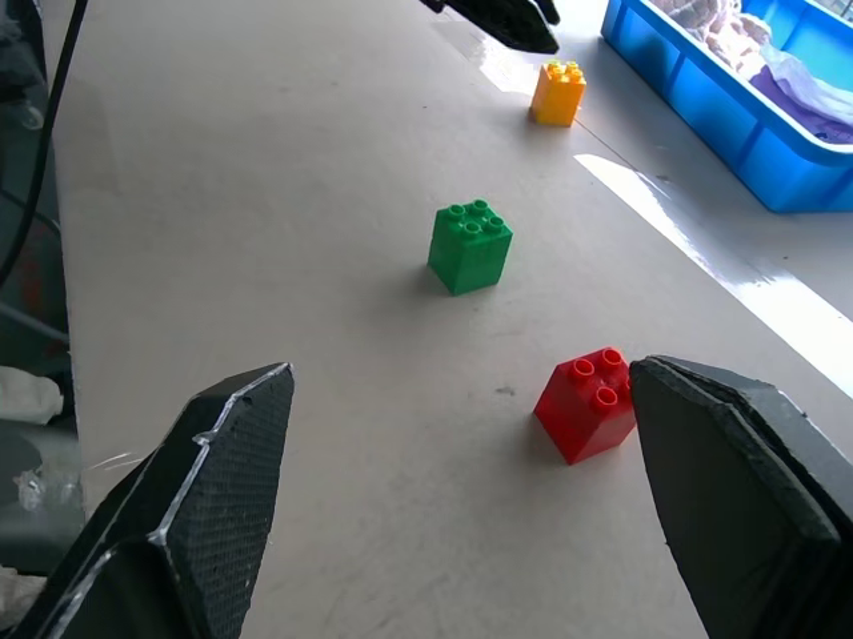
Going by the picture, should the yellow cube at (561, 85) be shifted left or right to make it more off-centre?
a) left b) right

b) right

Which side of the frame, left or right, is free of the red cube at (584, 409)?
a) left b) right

a) left

